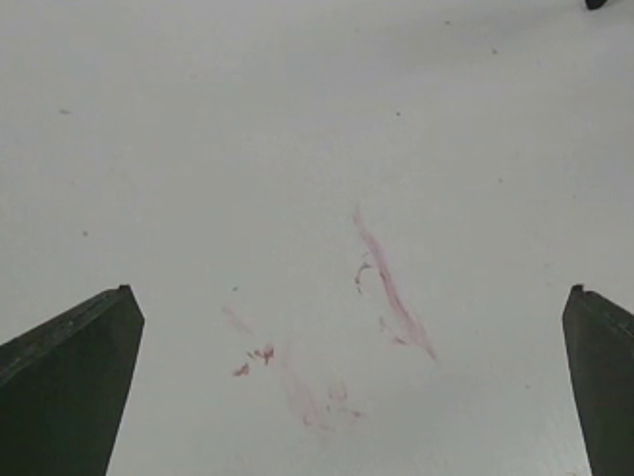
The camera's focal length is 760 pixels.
Q: Answer this for the image: point <33, 455> closer to the camera than point <615, 24>? (Y/N)
A: Y.
Q: Answer this for the image: point <226, 149> closer to the camera than point <205, 0>? (Y/N)
A: Y.
Q: Answer this for the image: point <584, 347> closer to the camera than point <345, 313>? (Y/N)
A: Y.
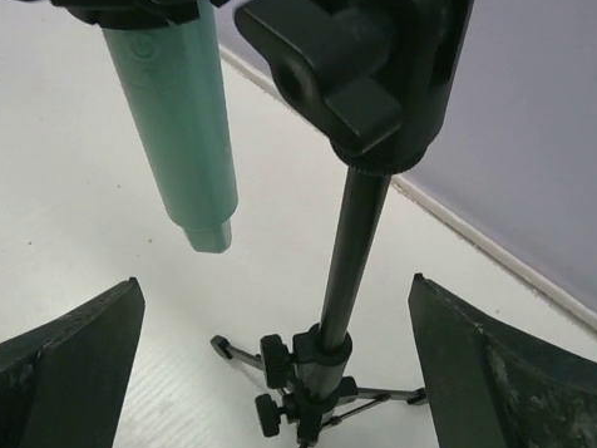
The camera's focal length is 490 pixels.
Q: Answer this for the image: point <321, 372> closer to the camera than point <266, 241>? (Y/N)
A: Y.
Q: Answer this for the image: point <571, 108> closer to the camera than point <45, 250>? (Y/N)
A: Y.
Q: Answer this for the image: point <16, 47> closer to the camera than point <462, 257>? (Y/N)
A: N.
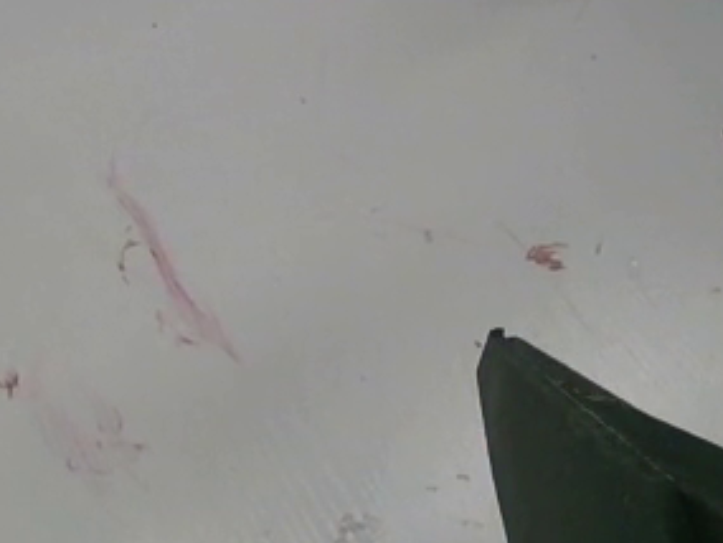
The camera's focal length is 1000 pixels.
Q: Answer this for the image: point <640, 267> closer to the camera than point <173, 506>? (Y/N)
A: N.
Q: Answer this for the image: point <683, 183> closer to the camera than point <386, 430>? (Y/N)
A: N.
